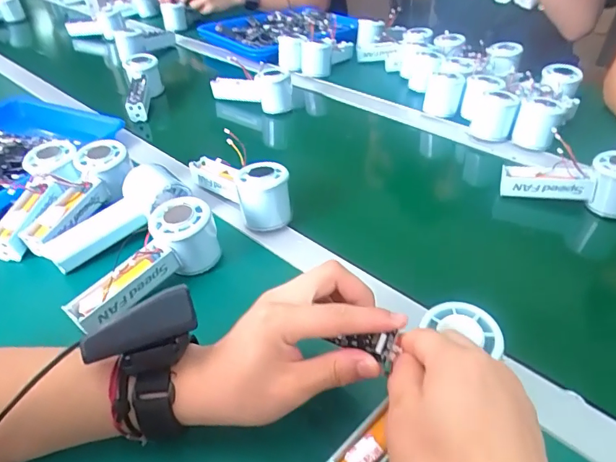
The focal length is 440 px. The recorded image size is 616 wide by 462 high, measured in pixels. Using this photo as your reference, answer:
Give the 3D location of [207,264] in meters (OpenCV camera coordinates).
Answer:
(-0.100, 0.033, 0.451)

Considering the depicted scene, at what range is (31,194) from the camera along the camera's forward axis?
1.682ft

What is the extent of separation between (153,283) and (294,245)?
0.145 m

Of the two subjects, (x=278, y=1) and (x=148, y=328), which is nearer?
(x=148, y=328)

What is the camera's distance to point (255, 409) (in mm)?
283

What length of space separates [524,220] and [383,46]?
1.705ft

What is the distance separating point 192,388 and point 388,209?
119.8 centimetres

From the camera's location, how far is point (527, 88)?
0.717 metres

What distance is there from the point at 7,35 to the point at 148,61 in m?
0.838

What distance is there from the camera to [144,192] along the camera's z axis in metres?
0.500

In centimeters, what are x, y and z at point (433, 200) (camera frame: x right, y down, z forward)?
(35.8, -8.6, 125.4)

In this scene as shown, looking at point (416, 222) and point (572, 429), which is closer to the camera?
point (572, 429)

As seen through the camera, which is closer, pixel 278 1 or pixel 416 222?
pixel 278 1

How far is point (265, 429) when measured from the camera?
32.8cm

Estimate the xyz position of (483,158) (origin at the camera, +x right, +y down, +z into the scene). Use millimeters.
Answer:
(271, -111, 673)

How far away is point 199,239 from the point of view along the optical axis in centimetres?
43.6

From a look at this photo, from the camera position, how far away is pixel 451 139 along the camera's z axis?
681mm

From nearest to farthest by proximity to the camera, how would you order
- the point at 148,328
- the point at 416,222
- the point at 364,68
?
the point at 148,328 → the point at 364,68 → the point at 416,222

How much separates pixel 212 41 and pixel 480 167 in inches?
26.17

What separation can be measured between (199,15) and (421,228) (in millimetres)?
876

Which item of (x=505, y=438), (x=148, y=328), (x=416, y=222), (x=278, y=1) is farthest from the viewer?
(x=416, y=222)

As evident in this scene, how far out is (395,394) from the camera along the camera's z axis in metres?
0.231

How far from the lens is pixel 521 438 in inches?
7.53
